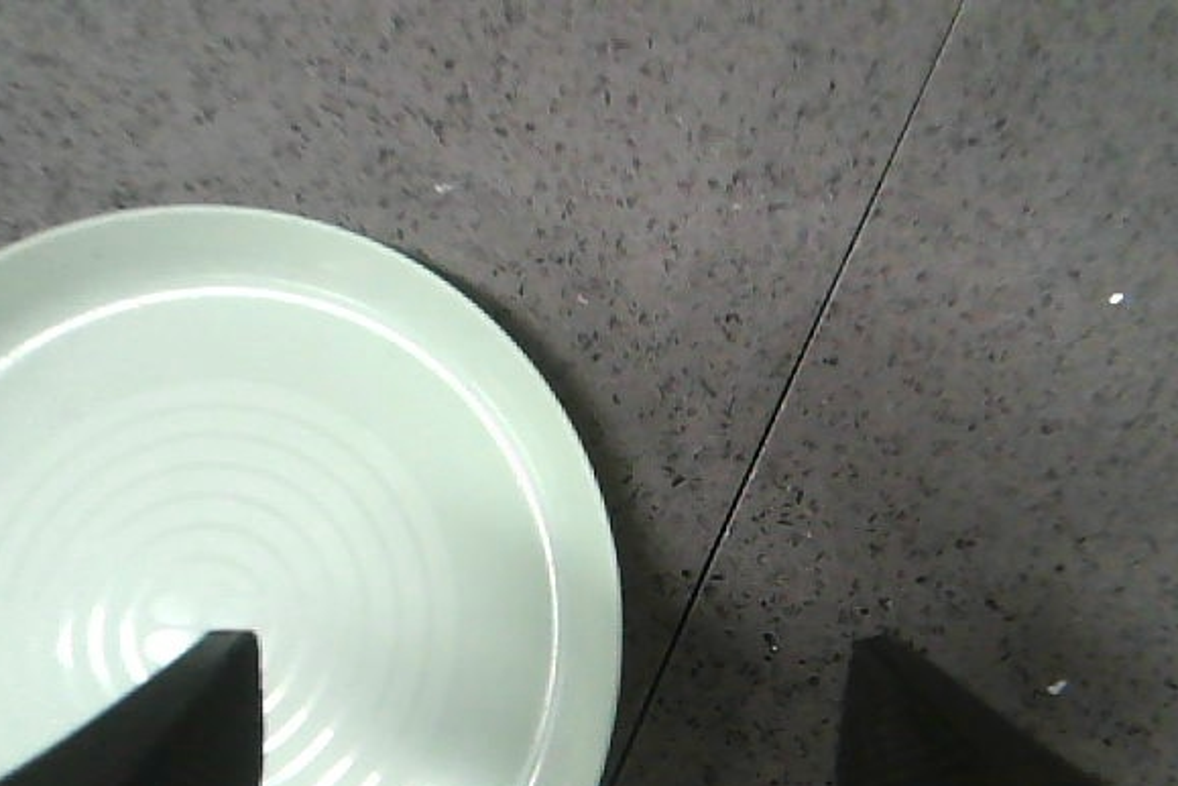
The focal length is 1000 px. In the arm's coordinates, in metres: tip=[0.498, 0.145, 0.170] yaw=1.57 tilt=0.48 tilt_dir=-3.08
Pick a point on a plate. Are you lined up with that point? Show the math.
Plate: pixel (198, 418)
Going straight down, the gripper lands at: (565, 643)
Offset right in the image ≈ -0.087 m
Offset up in the image ≈ 0.050 m
Image right, in the arm's axes = (cos(yaw), sin(yaw)) = (cos(1.57), sin(1.57)) = (0.001, 1.000)
Image up, in the arm's axes = (-sin(yaw), cos(yaw)) = (-1.000, 0.001)
Move = offset right · image right + offset up · image up = -0.087 · (0.001, 1.000) + 0.050 · (-1.000, 0.001) = (-0.050, -0.087) m
New position = tip + move = (0.498, 0.145) + (-0.050, -0.087) = (0.448, 0.058) m
Distance to move = √((-0.050)² + (-0.087)²) = 0.100 m
Lined up (within 0.02 m)? 0.100 ≥ 0.02, so no
